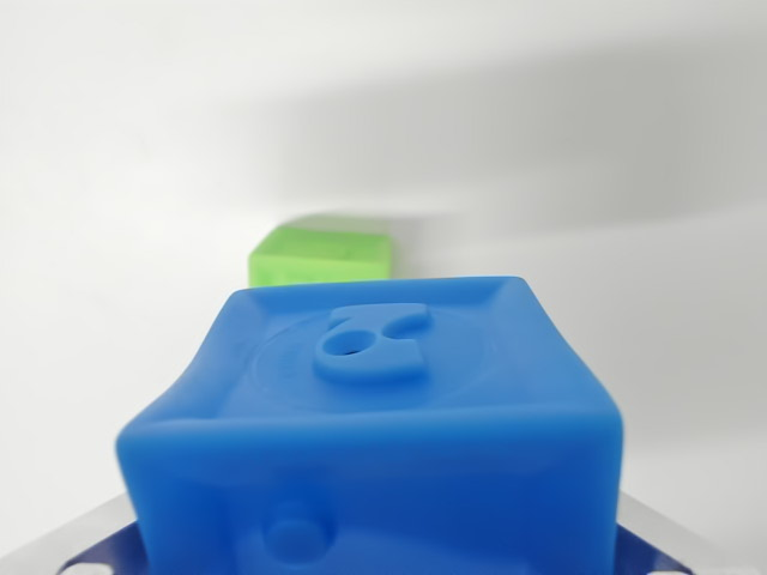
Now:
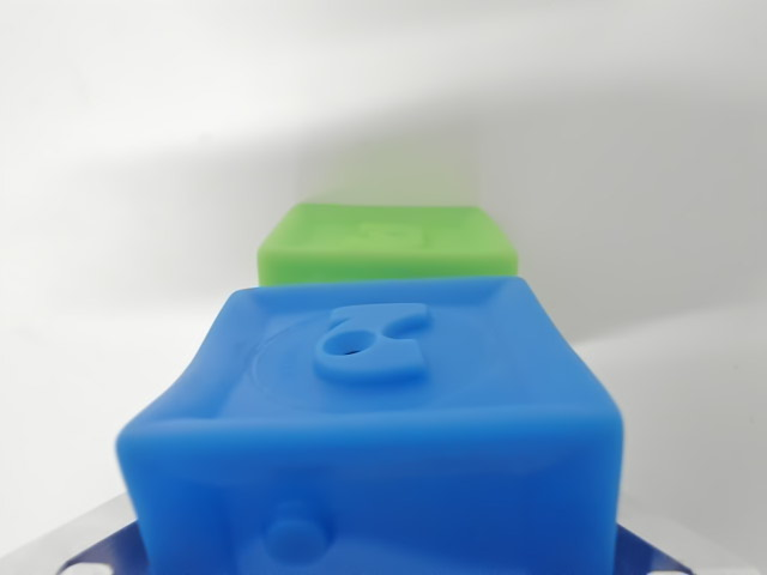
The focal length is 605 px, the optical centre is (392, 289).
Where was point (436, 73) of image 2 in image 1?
[363, 155]
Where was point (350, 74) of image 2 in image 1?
[311, 153]
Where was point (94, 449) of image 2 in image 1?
[137, 379]
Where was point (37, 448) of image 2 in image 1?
[100, 376]
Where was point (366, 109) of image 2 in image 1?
[320, 173]
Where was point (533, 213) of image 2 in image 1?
[422, 241]
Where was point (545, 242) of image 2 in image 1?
[429, 259]
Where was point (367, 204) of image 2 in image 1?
[319, 230]
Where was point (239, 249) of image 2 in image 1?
[238, 254]
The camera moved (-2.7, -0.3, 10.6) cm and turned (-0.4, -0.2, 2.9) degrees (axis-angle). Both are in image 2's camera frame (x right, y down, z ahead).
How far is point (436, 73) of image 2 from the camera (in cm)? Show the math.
Same point in image 1: (363, 155)
Lens distortion: small
Corrected for the turn = (363, 155) rotated by (0.4, 0.2, -2.9) degrees = (358, 152)
Disparity in y = 152 - 73 = 79 px
Pixels from centre = 152 - 289 = -137 px
Depth = (focal length * move down - pixels from centre * move ahead) / disparity = (605 * (-0.3) - (-137) * 10.6) / 79 = (-181.5 - (-1452.2)) / 79 = 1270.7 / 79 = 16.1 cm
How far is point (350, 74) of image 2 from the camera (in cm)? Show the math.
Same point in image 1: (311, 153)
Lens distortion: small
Corrected for the turn = (311, 153) rotated by (0.4, 0.2, -2.9) degrees = (306, 153)
Disparity in y = 153 - 74 = 79 px
Pixels from centre = 153 - 289 = -136 px
Depth = (focal length * move down - pixels from centre * move ahead) / disparity = (605 * (-0.3) - (-136) * 10.6) / 79 = (-181.5 - (-1441.6)) / 79 = 1260.1 / 79 = 16.0 cm
